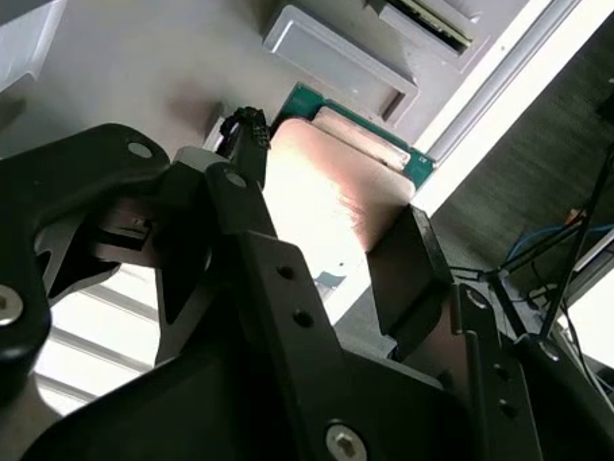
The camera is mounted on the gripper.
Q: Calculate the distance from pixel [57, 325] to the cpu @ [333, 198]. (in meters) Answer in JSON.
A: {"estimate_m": 0.198}
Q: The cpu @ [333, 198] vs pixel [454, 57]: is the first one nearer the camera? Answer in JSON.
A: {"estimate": true}
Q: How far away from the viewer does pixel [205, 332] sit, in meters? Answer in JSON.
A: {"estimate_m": 0.093}
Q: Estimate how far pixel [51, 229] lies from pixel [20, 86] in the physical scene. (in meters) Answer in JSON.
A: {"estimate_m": 0.144}
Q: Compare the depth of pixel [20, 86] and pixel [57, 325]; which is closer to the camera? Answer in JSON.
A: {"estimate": "pixel [20, 86]"}
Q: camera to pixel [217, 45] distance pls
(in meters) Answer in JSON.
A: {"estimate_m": 0.195}
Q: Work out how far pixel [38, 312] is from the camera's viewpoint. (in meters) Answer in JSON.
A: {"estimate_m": 0.067}
